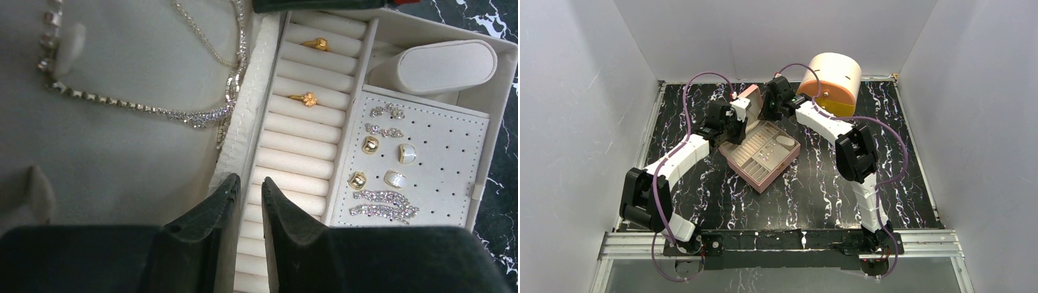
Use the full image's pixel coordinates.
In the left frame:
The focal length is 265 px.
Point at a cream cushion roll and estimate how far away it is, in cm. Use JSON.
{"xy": [439, 65], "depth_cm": 18.2}
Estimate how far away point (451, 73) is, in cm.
18.2
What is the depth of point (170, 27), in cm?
19.6
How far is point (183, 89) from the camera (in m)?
0.202
